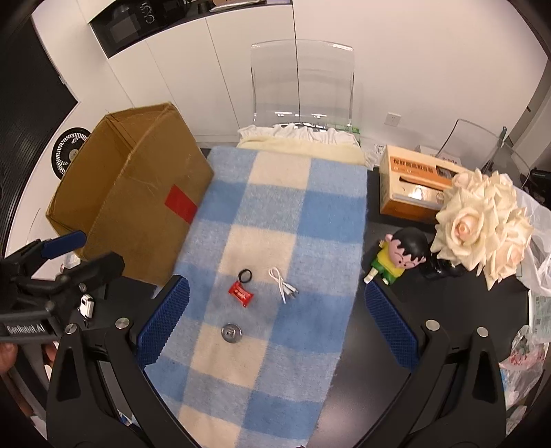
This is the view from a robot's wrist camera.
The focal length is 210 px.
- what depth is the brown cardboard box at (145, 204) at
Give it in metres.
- 0.293 m
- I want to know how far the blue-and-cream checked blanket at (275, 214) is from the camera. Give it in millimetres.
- 427 mm
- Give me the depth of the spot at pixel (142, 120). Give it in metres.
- 0.363 m
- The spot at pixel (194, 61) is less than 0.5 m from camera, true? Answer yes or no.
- no
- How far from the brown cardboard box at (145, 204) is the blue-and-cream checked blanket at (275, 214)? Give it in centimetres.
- 24.8 cm
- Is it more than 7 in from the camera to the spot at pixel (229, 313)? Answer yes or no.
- yes
